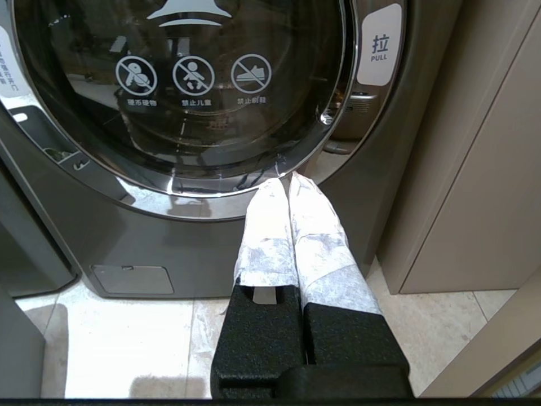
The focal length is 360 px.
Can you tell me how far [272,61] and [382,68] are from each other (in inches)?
5.72

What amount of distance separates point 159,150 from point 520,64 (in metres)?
0.513

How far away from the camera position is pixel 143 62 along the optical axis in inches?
18.33

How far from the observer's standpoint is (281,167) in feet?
1.927

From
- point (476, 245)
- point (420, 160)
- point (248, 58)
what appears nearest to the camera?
point (248, 58)

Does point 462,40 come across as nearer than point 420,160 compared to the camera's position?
Yes

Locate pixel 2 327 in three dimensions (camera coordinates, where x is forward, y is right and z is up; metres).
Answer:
(0.612, -0.462, -0.215)

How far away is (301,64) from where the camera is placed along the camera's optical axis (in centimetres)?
49.2

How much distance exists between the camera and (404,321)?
2.774 feet

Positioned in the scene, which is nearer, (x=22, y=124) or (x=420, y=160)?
(x=22, y=124)

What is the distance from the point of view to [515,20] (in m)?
0.452

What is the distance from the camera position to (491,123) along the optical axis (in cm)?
55.0

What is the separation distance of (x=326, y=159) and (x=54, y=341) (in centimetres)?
70.7

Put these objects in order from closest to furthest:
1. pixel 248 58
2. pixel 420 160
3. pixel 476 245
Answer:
pixel 248 58 → pixel 420 160 → pixel 476 245

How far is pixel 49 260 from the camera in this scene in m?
0.803

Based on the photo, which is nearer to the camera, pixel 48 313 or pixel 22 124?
pixel 22 124

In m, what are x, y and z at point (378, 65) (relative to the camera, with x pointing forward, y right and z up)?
(0.485, 0.140, 0.180)

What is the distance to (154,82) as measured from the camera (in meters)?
0.484

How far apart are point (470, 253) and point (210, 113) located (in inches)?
24.08

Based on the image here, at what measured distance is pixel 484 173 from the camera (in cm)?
61.8

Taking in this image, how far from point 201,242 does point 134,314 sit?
28.8 centimetres

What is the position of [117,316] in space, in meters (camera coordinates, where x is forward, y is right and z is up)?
(0.838, -0.356, -0.263)

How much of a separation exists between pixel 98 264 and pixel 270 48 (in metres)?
0.564
